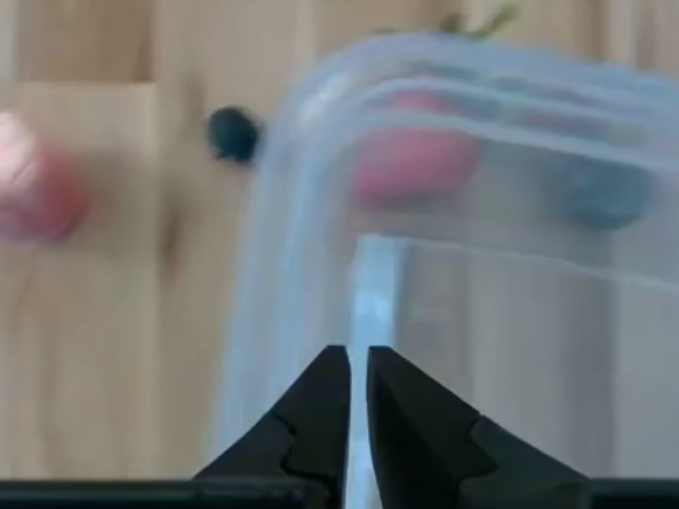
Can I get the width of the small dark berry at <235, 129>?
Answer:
Approximately 1.4 centimeters
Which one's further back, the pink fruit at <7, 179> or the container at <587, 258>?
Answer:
The container
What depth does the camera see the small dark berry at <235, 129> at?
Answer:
Approximately 14.1 centimeters
